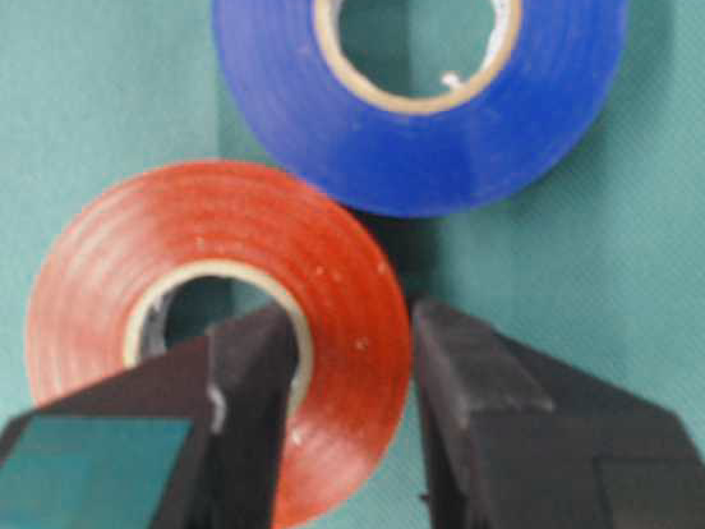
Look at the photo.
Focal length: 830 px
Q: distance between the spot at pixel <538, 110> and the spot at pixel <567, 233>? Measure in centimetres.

3.0 cm

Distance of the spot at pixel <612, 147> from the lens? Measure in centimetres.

16.8 cm

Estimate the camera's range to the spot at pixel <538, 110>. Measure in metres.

0.153 m

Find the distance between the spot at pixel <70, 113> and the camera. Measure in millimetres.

177 mm

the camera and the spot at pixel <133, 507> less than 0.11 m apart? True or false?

true

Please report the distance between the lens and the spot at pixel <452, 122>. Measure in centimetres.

15.4 cm

